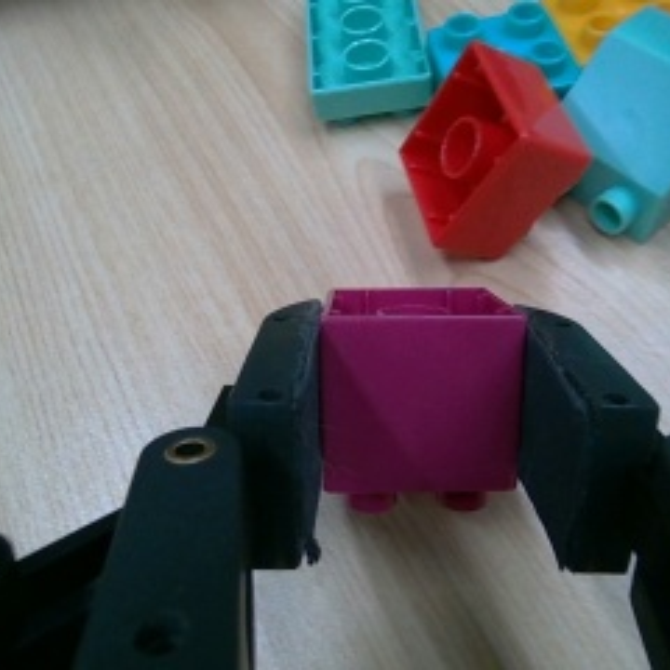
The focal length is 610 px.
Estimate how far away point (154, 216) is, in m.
0.159
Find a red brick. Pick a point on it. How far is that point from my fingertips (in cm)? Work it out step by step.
Where the fingertips would meet: at (415, 370), depth ~ 11.2 cm
Red brick: at (495, 146), depth ~ 12.3 cm
Ahead = object depth - fingertip depth = 12.3 - 11.2 = 1.1 cm
Right of the fingertips ~ 1.7 cm
Down from the fingertips ~ -4.5 cm
Total distance = sqrt(ahead**2 + right**2 + down**2) = sqrt(1.1**2 + 1.7**2 + (-4.5)**2) = 4.9 cm
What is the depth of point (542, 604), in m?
0.103
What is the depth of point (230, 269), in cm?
14.7
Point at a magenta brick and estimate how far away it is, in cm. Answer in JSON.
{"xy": [420, 392], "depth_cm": 9.0}
